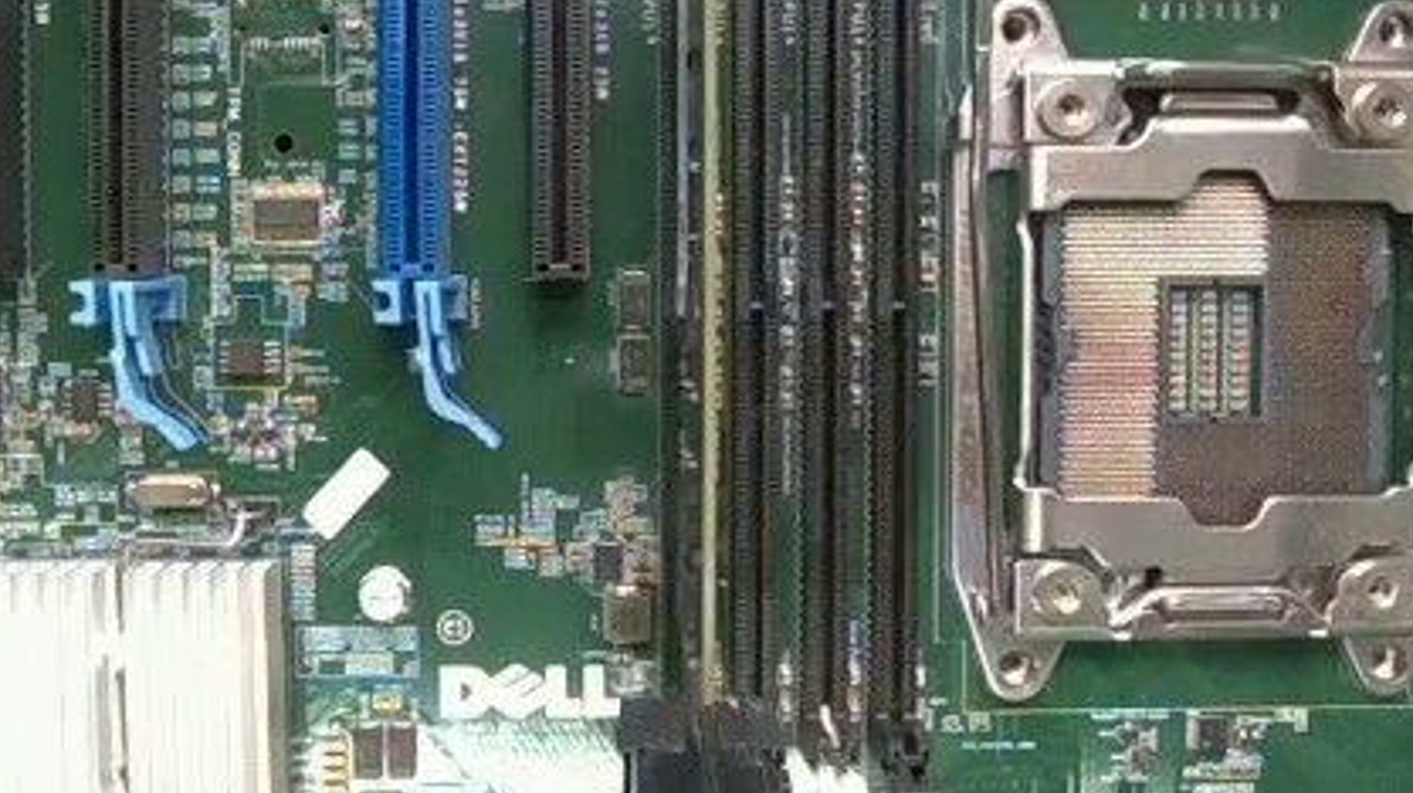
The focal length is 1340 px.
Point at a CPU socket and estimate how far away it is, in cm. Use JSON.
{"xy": [1211, 421], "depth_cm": 19.5}
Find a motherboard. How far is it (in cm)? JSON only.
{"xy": [676, 103], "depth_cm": 19.3}
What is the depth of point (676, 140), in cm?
19.2
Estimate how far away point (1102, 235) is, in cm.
19.3
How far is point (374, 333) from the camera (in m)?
0.195
